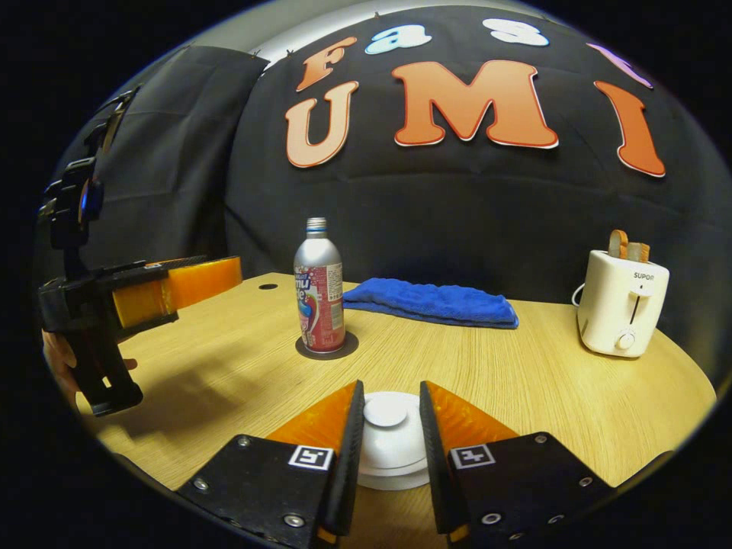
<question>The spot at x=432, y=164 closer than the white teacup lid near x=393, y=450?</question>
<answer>No.</answer>
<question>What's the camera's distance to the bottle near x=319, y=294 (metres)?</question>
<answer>0.287 m.</answer>
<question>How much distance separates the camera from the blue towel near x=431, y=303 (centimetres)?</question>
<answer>44.1 cm.</answer>
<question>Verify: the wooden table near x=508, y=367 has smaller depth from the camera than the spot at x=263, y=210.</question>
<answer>Yes.</answer>
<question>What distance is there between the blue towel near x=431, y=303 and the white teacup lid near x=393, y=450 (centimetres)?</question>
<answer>35.9 cm.</answer>
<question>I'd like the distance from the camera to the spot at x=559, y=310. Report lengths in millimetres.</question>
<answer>400 mm.</answer>
